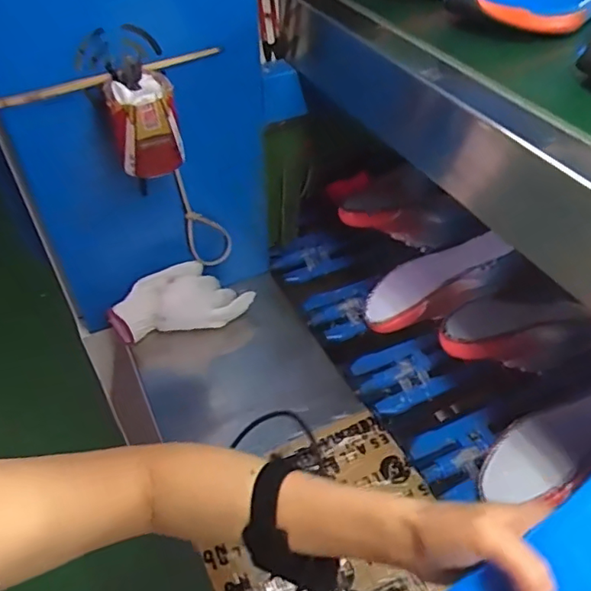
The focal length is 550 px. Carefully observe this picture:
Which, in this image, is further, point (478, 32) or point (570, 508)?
point (478, 32)

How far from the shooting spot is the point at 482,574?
314 millimetres

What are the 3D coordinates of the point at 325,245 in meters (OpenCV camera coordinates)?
(0.052, -0.086, 0.941)

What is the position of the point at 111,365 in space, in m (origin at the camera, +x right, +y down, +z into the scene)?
(-0.269, 0.103, 0.803)

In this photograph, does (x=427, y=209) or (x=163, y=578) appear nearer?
(x=427, y=209)

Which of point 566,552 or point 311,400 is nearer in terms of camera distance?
point 566,552

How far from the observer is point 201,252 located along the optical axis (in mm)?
762

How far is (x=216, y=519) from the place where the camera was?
0.408 m

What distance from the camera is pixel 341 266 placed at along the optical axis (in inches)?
36.20

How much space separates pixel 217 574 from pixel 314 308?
39.9cm

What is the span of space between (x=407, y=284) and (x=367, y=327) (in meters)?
0.086

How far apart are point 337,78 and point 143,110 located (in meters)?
0.249

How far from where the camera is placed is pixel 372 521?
0.353 metres

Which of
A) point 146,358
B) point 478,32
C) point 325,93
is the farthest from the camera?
point 146,358

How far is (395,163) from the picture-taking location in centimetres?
102.5

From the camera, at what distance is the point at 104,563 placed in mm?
1163

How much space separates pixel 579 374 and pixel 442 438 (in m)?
0.207

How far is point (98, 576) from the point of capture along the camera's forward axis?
115.0 cm

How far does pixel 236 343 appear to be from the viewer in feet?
2.636

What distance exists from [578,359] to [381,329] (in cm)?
25.8

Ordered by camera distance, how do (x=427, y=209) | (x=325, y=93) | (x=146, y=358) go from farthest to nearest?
1. (x=427, y=209)
2. (x=146, y=358)
3. (x=325, y=93)

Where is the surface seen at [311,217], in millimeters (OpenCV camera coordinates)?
(29, -147, 1030)

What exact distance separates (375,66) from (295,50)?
0.103m
